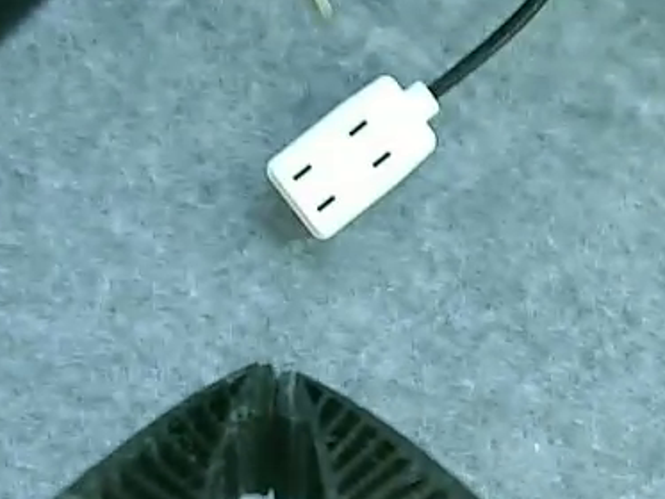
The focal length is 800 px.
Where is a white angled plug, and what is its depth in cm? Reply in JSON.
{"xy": [366, 148], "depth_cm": 24.4}
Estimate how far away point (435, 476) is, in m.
0.10
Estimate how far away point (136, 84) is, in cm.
26.3
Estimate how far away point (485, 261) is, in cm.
26.7
